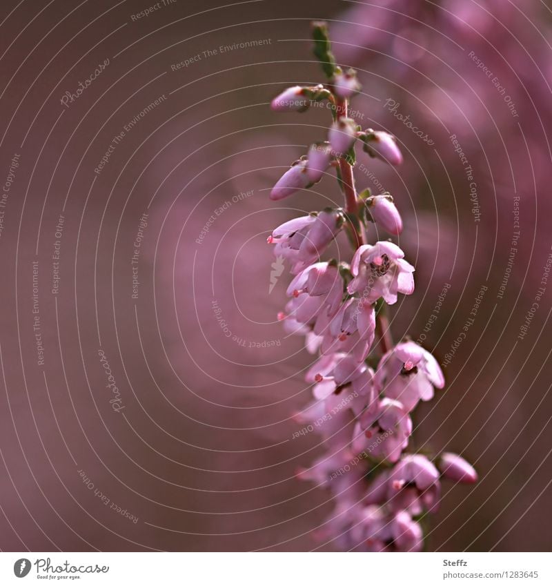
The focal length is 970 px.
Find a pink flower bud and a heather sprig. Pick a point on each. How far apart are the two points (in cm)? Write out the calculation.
Pink flower bud: pixel (291, 181), depth ≈ 6.0 cm
Heather sprig: pixel (350, 337), depth ≈ 6.0 cm
Offset in the image plane ≈ 1.0 cm
Depth offset = 6.0 - 6.0 = 0.0 cm
Straight-line distance = √(offset in the image plane² + depth offset²) = √(1.0² + 0.0²) = 1.0 cm
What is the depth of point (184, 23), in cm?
8.7
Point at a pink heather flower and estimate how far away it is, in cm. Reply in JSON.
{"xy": [408, 374], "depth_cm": 6.1}
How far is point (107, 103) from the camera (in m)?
0.091
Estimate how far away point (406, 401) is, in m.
0.061
